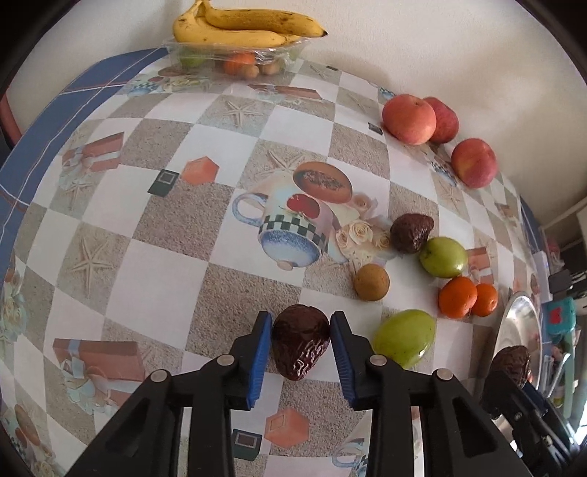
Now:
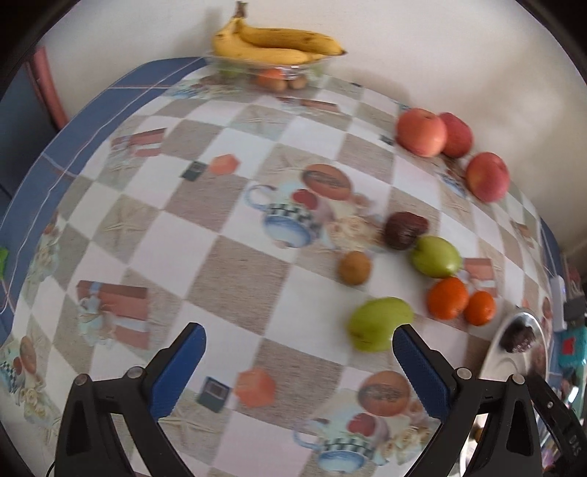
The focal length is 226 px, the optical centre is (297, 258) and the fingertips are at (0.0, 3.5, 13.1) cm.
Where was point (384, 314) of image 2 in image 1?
[414, 333]
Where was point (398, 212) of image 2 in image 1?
[406, 214]
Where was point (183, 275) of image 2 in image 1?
[175, 321]
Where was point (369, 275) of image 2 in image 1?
[388, 290]
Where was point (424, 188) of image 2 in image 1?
[420, 180]
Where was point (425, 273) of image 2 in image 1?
[435, 275]
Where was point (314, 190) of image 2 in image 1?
[312, 195]
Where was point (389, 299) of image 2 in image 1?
[412, 314]
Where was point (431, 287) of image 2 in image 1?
[441, 288]
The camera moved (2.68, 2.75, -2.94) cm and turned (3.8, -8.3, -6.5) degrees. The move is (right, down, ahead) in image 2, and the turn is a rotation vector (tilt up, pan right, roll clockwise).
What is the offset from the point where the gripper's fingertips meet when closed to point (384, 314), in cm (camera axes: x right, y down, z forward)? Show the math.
Match in image 1: (414, 333)
Lens distortion: too large to triangulate
Depth by eye ≈ 14.1 cm
Right of the camera ≈ 5.9 cm
Down from the camera ≈ 3.8 cm
From the fingertips = (right, down, depth) − fingertips = (5.9, 3.8, 14.1) − (0.0, 3.5, 13.1) = (5.9, 0.3, 1.0) cm
Between the fingers? no
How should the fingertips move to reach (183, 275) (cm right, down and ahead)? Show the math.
Match in image 1: (175, 321)
Lens distortion: too large to triangulate
Depth by eye ≈ 16.5 cm
Right of the camera ≈ -9.2 cm
Down from the camera ≈ 1.4 cm
From the fingertips = (right, down, depth) − fingertips = (-9.2, 1.4, 16.5) − (0.0, 3.5, 13.1) = (-9.2, -2.1, 3.4) cm
Between the fingers? no
